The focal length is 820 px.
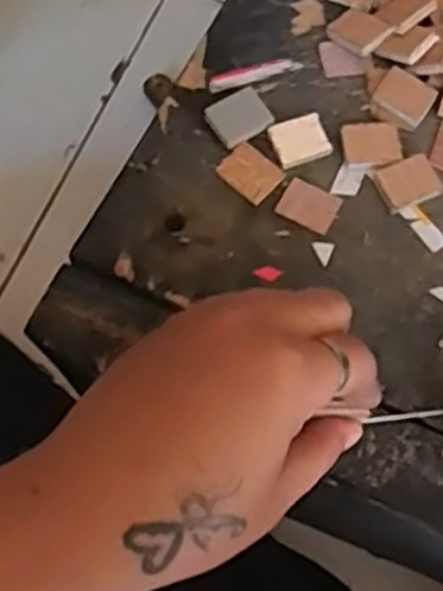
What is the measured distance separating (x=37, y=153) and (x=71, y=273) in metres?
0.272

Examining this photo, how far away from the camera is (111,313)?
1.101ft

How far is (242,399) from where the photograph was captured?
0.235 m

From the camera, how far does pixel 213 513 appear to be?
0.766 feet

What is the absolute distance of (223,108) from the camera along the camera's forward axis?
1.164ft

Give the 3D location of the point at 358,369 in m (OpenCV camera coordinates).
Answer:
(0.044, 0.024, 0.264)

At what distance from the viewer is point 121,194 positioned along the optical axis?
349 mm

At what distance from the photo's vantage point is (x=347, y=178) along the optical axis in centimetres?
35.0

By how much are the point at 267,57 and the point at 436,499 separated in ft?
0.675

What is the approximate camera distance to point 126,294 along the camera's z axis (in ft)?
1.106

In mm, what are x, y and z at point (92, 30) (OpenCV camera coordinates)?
(-97, -199, 611)

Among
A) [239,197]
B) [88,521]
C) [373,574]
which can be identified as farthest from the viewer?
[373,574]

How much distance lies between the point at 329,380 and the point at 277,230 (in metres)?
0.106

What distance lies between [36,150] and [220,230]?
0.286 metres

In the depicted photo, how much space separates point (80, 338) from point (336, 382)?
0.394 ft

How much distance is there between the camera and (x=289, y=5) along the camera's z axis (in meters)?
0.381

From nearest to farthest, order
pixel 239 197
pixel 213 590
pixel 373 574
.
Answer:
pixel 239 197 → pixel 213 590 → pixel 373 574

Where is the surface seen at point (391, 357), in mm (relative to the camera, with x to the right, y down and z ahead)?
(67, 25, 324)

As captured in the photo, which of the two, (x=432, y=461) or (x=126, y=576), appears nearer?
(x=126, y=576)

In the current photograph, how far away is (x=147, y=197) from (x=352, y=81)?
10.9 centimetres

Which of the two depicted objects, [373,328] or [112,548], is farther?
[373,328]

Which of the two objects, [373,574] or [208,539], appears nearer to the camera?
[208,539]

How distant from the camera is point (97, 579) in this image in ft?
0.759
